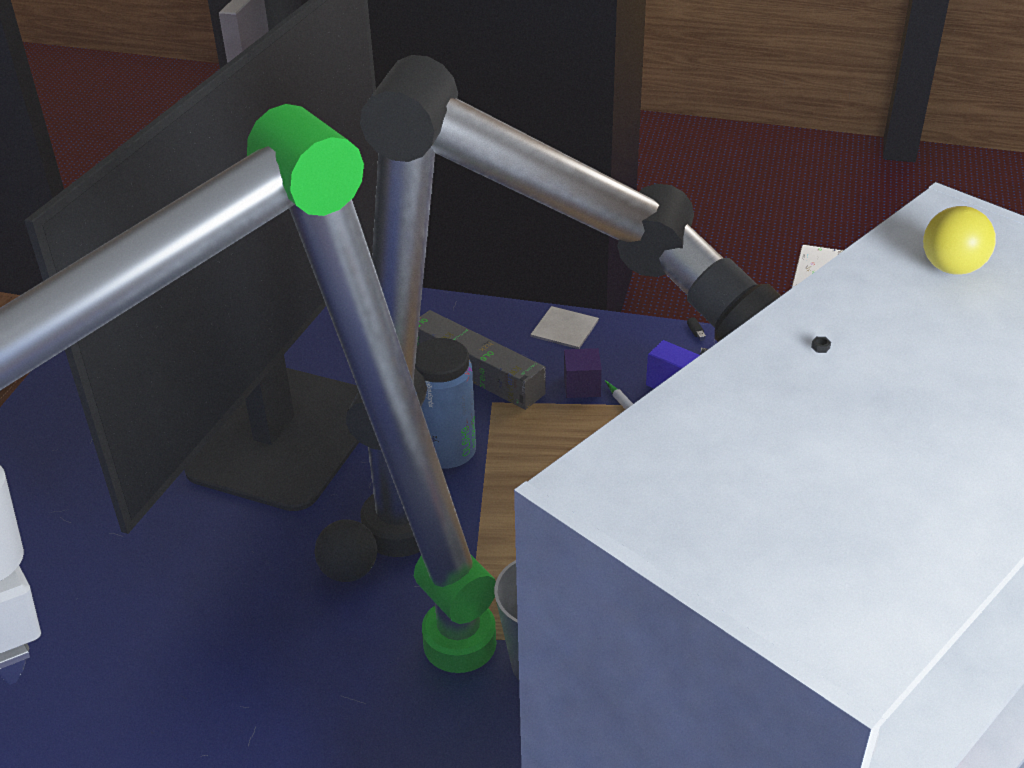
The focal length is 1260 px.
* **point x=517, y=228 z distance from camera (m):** 2.7
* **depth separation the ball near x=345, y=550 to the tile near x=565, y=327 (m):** 0.4
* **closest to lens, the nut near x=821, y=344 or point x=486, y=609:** nut near x=821, y=344
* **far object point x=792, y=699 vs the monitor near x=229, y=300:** monitor near x=229, y=300
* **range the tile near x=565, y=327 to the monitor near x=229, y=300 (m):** 0.5
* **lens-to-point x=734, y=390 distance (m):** 0.7
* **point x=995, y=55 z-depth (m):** 3.5
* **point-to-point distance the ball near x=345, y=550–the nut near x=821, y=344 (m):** 0.7
